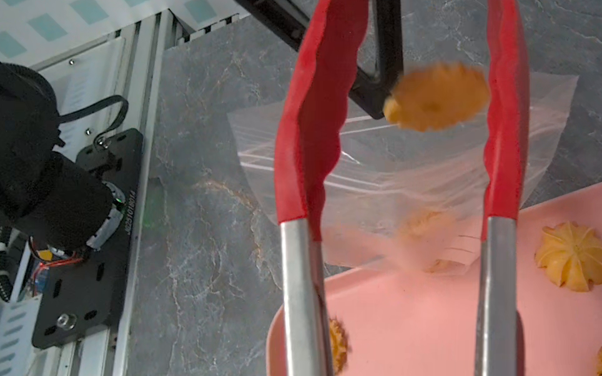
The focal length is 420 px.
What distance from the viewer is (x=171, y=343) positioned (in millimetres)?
334

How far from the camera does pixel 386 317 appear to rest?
0.264 m

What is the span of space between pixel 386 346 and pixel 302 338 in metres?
0.194

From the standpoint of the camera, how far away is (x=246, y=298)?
32.5 centimetres

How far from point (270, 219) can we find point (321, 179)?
260mm

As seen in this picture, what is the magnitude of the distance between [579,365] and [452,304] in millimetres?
78

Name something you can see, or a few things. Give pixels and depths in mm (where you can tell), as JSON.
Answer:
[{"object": "blurred cookie", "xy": [438, 95], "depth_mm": 169}, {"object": "resealable bag", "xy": [399, 179]}]

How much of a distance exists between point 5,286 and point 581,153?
0.497 meters

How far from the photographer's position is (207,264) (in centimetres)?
35.9

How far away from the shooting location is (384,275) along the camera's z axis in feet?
0.915

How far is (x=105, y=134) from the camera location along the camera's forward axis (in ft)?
1.656

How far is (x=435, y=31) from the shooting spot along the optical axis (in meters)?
0.389

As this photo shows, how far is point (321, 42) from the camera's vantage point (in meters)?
0.110

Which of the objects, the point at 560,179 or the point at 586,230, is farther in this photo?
the point at 560,179

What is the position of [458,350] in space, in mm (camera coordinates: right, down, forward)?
(93, 91, 233)

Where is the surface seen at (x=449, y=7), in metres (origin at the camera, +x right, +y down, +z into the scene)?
(0.147, -0.167, 0.398)

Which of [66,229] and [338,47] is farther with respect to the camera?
[66,229]

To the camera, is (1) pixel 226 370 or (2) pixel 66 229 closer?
(1) pixel 226 370
